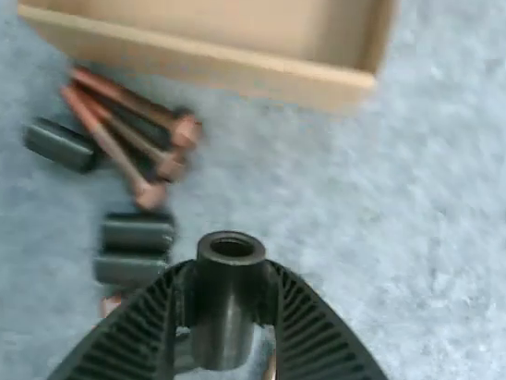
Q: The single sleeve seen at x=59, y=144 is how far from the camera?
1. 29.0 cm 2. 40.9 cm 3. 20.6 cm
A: 3
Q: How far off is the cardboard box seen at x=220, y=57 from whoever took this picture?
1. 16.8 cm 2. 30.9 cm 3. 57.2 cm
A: 1
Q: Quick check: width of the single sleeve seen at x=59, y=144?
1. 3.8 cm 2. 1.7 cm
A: 2
